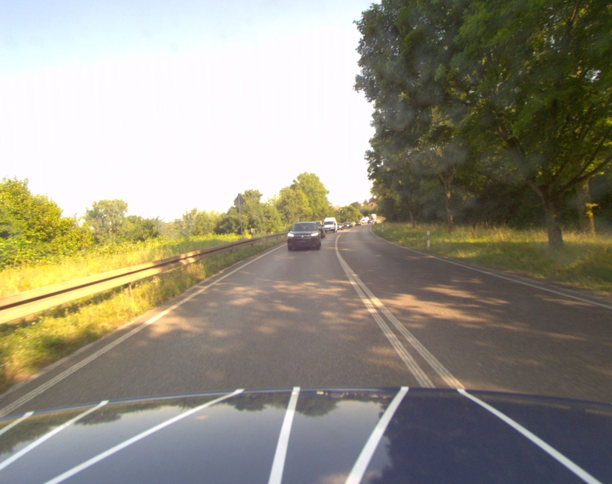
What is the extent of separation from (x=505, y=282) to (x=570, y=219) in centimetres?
2465

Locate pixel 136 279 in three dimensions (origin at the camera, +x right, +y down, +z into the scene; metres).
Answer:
(-3.61, 0.79, 6.73)

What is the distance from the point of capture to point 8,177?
45.3ft

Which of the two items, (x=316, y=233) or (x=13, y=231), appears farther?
(x=316, y=233)

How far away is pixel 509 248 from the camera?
1327 cm

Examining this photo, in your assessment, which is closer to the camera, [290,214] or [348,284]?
[348,284]

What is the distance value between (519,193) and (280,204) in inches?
1822

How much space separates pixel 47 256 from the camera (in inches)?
557

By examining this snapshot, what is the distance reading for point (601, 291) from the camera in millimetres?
7392

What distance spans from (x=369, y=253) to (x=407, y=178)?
68.5ft

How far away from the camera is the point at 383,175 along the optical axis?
3616cm

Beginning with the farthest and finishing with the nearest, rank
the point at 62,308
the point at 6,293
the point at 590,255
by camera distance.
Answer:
1. the point at 590,255
2. the point at 6,293
3. the point at 62,308

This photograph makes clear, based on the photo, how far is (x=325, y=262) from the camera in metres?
13.1

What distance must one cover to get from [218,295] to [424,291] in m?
4.84

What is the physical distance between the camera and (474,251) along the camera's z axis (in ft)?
48.3

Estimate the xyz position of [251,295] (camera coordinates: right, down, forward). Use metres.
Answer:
(-1.31, 1.25, 7.64)

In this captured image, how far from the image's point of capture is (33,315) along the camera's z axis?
13.7ft

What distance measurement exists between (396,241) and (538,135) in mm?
14952

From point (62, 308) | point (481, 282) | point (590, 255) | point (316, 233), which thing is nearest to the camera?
point (62, 308)

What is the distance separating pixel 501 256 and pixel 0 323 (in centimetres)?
1455

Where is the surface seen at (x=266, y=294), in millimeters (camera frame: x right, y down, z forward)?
(-939, 1230, 7620)

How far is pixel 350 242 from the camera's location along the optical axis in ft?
82.8

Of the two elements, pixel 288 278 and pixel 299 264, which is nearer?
pixel 288 278
